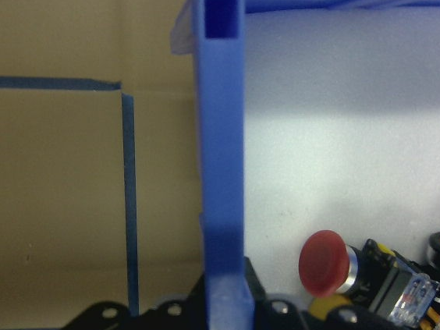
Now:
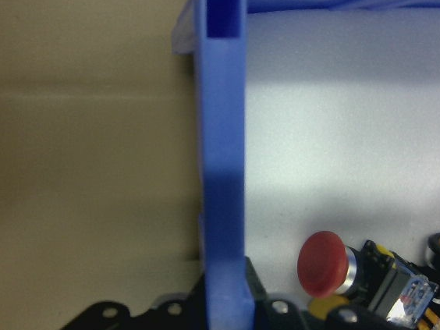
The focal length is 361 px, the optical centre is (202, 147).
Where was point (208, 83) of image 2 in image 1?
moved
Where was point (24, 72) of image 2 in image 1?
out of view
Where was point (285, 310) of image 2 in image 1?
on the gripper
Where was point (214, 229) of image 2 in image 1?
moved
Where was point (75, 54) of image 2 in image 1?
out of view
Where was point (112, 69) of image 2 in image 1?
out of view
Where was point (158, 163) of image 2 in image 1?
out of view
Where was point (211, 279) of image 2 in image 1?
moved
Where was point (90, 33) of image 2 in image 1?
out of view
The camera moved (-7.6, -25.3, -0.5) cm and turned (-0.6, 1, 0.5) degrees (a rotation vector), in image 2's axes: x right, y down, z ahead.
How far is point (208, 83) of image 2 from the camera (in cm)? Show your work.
In image 1: it moved, so can't triangulate
Depth ≈ 9.5 cm
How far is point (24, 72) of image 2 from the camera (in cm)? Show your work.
In image 1: out of view, so can't triangulate
Depth ≈ 23.4 cm
